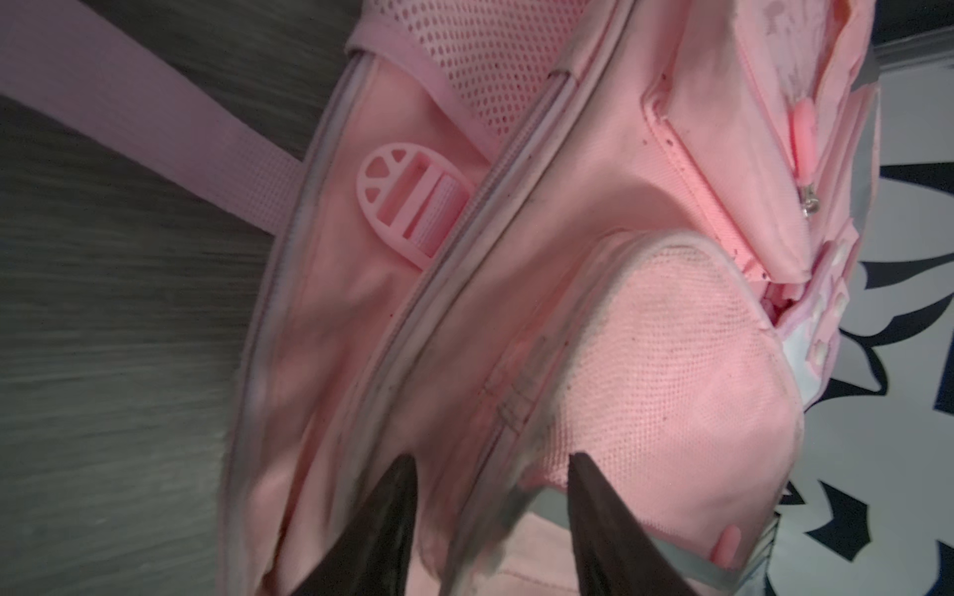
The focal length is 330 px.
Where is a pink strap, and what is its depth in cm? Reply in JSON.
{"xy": [144, 116], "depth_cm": 9.4}
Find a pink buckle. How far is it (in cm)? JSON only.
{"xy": [415, 193], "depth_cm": 10.5}
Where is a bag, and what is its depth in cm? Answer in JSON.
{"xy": [564, 177], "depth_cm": 9.6}
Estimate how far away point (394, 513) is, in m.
0.075
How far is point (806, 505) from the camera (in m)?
0.579
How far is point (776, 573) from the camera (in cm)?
61.1
